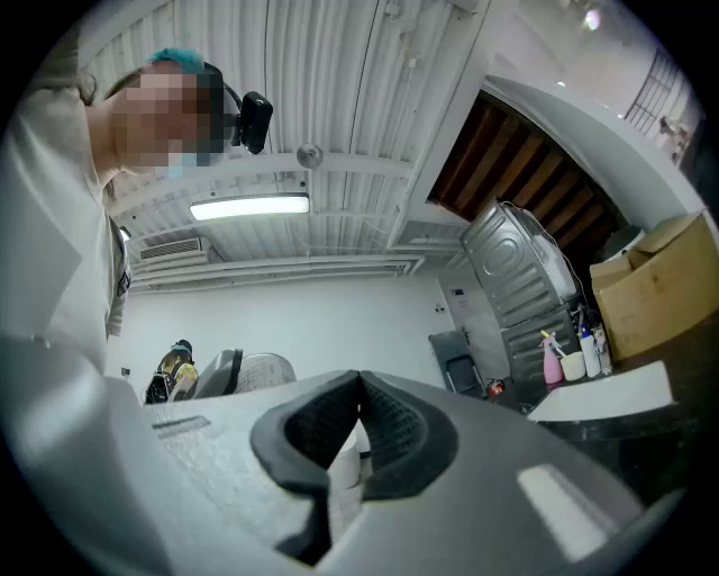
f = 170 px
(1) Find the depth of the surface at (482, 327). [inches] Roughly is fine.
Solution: About 104 in.
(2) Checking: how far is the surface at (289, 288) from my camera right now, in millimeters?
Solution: Maybe 2466 mm.
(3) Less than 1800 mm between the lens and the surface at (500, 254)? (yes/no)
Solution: Yes.
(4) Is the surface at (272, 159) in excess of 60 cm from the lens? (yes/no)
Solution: Yes.
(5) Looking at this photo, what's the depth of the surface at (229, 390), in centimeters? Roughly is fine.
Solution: Its depth is about 10 cm.
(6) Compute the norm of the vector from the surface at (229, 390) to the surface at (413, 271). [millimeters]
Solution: My estimate is 3005 mm.
